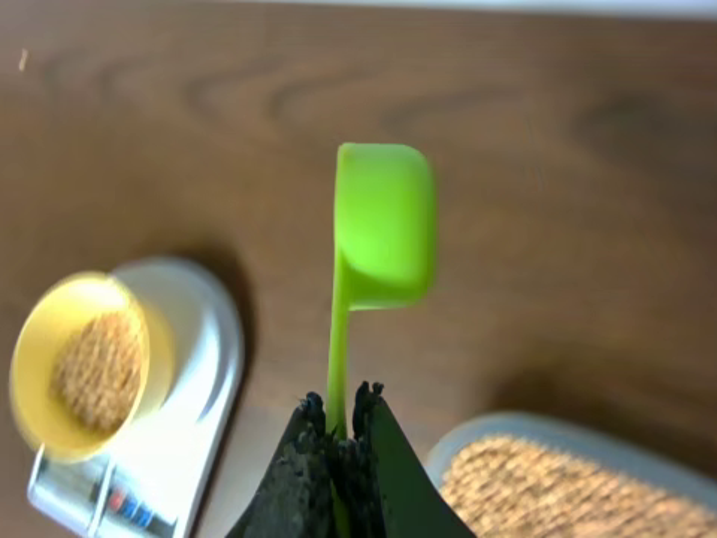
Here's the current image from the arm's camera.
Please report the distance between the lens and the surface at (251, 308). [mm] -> 381
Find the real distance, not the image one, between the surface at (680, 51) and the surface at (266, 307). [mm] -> 341
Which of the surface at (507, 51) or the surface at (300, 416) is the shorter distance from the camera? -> surface at (300, 416)
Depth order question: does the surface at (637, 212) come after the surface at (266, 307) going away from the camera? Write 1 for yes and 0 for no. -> 0
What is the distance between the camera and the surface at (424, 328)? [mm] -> 344
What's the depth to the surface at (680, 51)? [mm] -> 339
